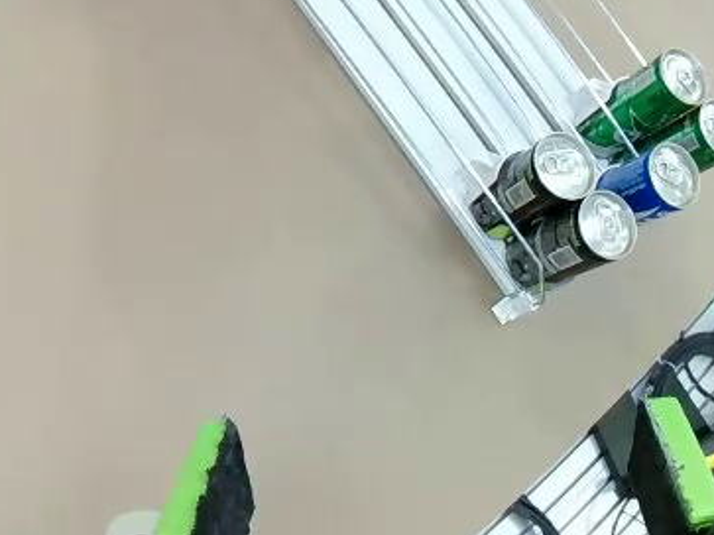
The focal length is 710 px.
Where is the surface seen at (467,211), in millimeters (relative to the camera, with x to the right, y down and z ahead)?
(92, -47, 592)

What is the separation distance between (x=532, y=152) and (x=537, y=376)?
0.664ft

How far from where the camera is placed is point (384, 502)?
20.94 inches

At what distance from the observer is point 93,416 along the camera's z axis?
485 millimetres

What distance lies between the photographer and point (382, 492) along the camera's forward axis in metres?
0.533

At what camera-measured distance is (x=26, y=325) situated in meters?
0.483

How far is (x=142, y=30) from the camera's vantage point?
21.71 inches

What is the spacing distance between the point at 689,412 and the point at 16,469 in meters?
0.721

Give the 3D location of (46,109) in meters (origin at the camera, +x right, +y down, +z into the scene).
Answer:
(-0.246, -0.122, 0.516)

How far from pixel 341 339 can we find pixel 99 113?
260mm

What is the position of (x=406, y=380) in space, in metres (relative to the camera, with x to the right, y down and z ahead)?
(0.038, 0.089, 0.557)

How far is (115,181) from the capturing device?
521 millimetres

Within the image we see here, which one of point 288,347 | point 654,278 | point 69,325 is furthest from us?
point 654,278

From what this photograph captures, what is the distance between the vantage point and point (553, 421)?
0.586 metres

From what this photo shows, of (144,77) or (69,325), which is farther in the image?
(144,77)

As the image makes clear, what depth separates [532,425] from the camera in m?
0.579

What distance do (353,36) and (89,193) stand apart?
26.1 centimetres

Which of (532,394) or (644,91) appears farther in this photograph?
(532,394)

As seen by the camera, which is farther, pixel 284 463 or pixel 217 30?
pixel 217 30

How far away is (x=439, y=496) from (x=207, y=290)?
242 mm

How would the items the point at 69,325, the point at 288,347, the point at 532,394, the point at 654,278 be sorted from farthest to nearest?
1. the point at 654,278
2. the point at 532,394
3. the point at 288,347
4. the point at 69,325

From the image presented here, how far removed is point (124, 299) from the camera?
1.665 ft

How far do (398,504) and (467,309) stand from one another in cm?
16.8
